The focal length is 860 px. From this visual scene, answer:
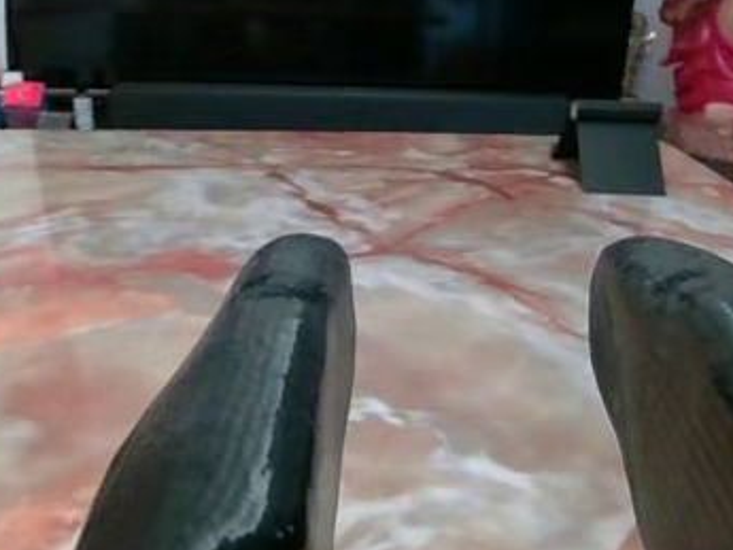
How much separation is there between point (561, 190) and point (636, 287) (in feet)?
1.83

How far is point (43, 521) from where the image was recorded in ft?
0.86

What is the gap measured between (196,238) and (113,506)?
17.93 inches

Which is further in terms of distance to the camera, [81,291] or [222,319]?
[81,291]

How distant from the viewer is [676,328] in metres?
0.08

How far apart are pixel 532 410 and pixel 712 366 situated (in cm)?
27.0

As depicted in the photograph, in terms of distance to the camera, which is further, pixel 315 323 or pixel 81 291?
pixel 81 291

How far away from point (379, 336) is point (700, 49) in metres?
1.13

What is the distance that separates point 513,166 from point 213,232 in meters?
0.27

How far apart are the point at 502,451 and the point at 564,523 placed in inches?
1.66

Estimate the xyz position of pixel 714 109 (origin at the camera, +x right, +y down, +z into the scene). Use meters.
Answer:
(0.524, -0.248, 1.318)

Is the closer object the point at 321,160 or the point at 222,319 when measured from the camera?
the point at 222,319

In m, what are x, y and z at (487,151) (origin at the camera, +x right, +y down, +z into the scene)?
(0.101, -0.102, 0.729)

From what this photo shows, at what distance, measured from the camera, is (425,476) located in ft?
0.96

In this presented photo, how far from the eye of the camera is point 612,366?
0.313ft

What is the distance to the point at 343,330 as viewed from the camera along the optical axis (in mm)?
83

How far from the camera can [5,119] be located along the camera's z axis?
1286 millimetres

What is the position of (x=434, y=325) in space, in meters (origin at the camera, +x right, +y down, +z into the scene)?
(0.031, 0.024, 0.402)

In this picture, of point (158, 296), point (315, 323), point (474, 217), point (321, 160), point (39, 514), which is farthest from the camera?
point (321, 160)

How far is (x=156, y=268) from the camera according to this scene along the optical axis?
1.514 feet

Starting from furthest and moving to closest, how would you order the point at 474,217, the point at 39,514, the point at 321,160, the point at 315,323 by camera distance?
the point at 321,160 → the point at 474,217 → the point at 39,514 → the point at 315,323

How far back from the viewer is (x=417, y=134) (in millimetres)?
780

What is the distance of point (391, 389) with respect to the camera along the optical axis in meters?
0.35
